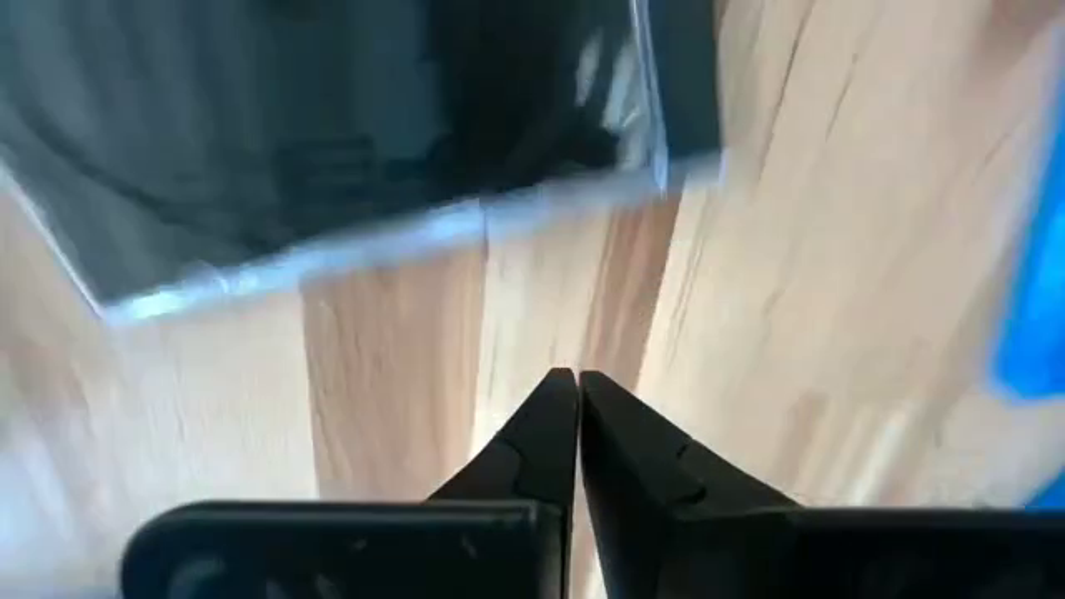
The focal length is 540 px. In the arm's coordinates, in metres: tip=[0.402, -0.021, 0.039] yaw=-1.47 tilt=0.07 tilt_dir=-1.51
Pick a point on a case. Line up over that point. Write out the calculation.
Case: pixel (368, 115)
Where the gripper would land: (569, 343)
Gap right in the picture: about -0.043 m
Gap up in the picture: about 0.055 m
Picture right, in the arm's axes = (cos(yaw), sin(yaw)) = (cos(-1.47), sin(-1.47)) = (0.101, -0.995)
Picture up, in the arm's axes = (-sin(yaw), cos(yaw)) = (0.995, 0.101)
Move = gap right * picture right + gap up * picture up = -0.043 * (0.101, -0.995) + 0.055 * (0.995, 0.101) = (0.050, 0.048) m
Goal = tip + move = (0.402, -0.021) + (0.050, 0.048) = (0.452, 0.027) m
Length of the move = sqrt(0.050^2 + 0.048^2) = 0.069 m
Lined up before the move (within 0.02 m)? 0.069 >= 0.02, so no
